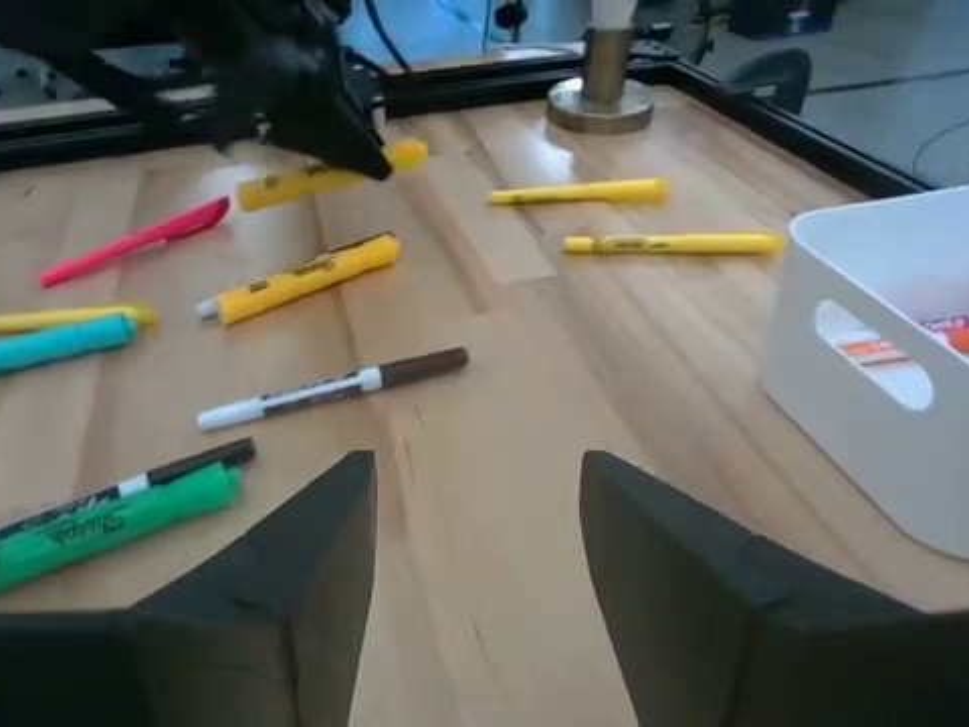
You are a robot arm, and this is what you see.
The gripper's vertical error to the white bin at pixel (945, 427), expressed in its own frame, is 4.2 cm down.
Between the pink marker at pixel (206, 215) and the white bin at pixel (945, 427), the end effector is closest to the white bin.
